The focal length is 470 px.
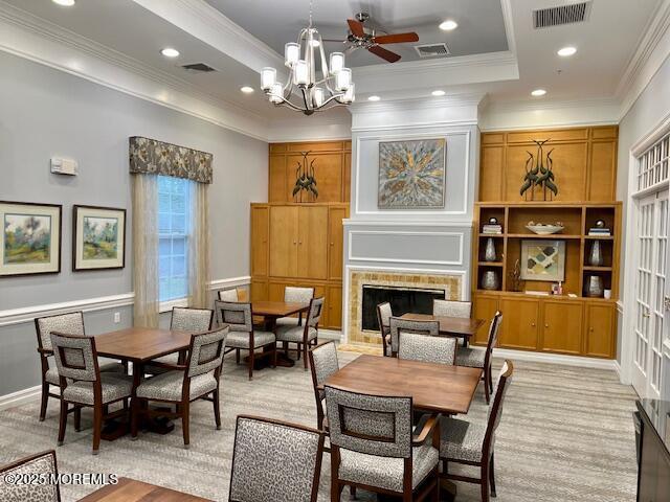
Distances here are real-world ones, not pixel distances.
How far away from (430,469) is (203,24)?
14.6ft

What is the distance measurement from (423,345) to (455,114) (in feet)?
12.9

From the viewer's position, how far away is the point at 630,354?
536cm

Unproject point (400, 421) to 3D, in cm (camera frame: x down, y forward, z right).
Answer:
(79, 216, 30)

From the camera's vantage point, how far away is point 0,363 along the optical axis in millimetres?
4129

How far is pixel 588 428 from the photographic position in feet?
13.4

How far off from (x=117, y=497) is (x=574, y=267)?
632cm

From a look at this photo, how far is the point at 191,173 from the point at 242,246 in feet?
5.69

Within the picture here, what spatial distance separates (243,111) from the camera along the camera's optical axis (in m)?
7.30

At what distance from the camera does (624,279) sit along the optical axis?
219 inches

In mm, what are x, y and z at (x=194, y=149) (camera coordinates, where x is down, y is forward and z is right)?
(-1374, 6324, -1895)

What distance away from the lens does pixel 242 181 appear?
7484 millimetres

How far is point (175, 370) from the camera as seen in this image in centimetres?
386

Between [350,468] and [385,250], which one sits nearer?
[350,468]

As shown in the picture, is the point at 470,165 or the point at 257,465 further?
the point at 470,165

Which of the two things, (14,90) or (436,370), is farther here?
(14,90)

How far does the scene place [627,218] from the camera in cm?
554

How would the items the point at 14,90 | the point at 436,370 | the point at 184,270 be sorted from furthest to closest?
the point at 184,270
the point at 14,90
the point at 436,370

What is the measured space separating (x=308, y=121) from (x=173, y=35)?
3522 mm

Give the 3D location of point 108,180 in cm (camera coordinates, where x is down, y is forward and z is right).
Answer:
(-77, 509, -246)

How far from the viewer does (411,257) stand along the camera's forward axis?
261 inches

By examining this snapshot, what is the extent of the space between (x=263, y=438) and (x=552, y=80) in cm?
549

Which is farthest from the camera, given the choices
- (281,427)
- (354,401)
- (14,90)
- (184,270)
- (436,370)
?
(184,270)
